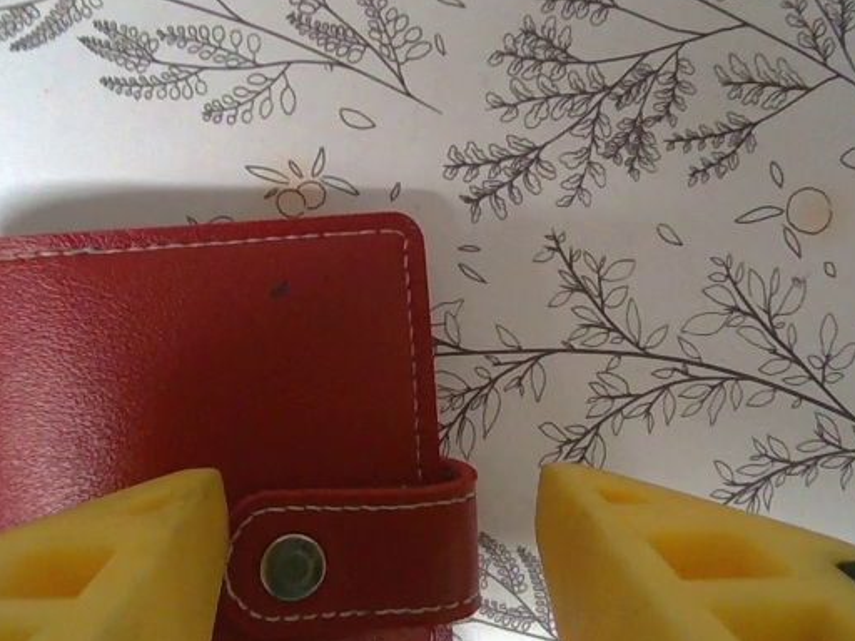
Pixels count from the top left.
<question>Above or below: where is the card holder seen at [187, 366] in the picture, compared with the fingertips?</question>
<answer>Above</answer>
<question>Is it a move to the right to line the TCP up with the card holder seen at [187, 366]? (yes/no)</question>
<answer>No</answer>
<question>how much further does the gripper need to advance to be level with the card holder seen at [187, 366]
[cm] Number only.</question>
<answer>1</answer>
